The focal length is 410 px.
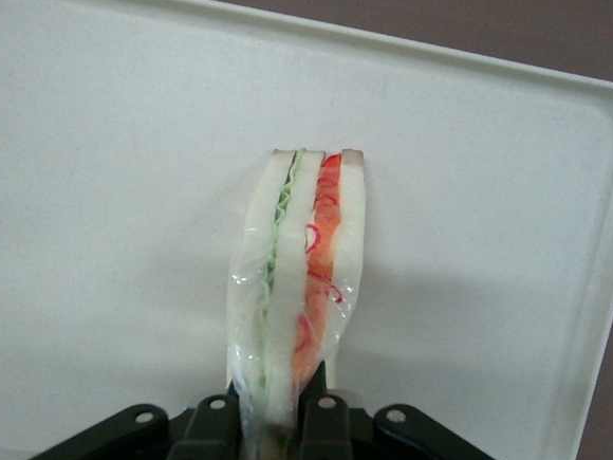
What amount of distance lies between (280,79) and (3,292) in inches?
7.19

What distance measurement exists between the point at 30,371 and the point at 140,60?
175 mm

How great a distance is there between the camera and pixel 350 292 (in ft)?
0.474

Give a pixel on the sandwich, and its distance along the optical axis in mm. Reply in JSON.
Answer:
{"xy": [298, 288], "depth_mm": 134}

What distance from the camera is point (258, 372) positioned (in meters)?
0.124

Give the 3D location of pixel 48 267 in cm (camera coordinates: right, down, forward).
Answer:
(-13.6, 2.0, 21.7)

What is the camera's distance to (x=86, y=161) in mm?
212

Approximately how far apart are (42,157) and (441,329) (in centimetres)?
23.0

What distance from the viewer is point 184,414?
0.393 ft

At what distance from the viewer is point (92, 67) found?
0.679 ft

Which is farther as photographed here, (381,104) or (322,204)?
(381,104)

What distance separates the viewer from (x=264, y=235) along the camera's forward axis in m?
0.145

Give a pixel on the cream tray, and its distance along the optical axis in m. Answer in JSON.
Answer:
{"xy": [101, 191], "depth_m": 0.214}

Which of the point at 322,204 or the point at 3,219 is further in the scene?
the point at 3,219

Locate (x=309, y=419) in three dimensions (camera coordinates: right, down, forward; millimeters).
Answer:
(1, 51, 108)

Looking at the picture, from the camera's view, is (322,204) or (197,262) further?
(197,262)

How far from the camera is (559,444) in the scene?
0.236 m

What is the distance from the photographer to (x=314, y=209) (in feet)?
0.513

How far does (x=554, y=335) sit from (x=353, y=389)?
0.393 ft
